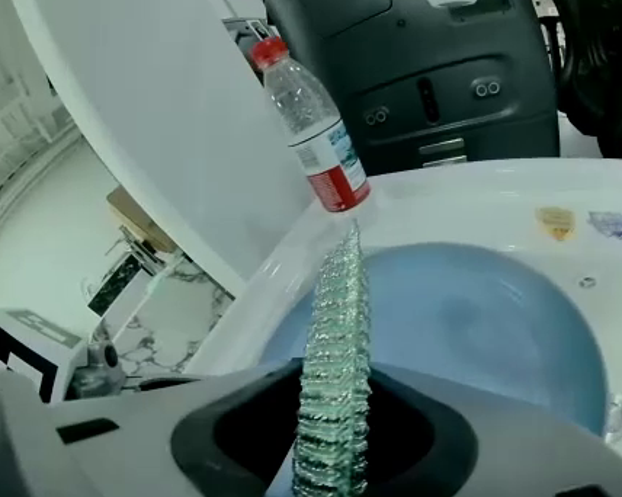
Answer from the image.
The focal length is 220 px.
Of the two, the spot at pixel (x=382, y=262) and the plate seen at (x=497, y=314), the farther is the spot at pixel (x=382, y=262).
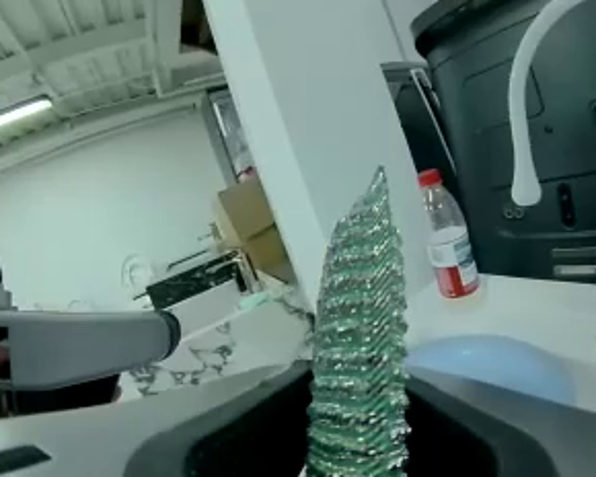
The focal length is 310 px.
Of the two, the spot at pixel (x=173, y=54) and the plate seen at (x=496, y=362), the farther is the spot at pixel (x=173, y=54).
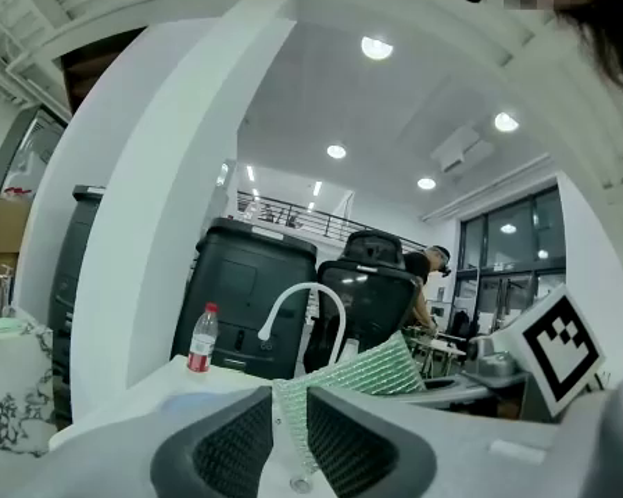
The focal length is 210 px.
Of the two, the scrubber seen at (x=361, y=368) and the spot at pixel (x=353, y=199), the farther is the spot at pixel (x=353, y=199).
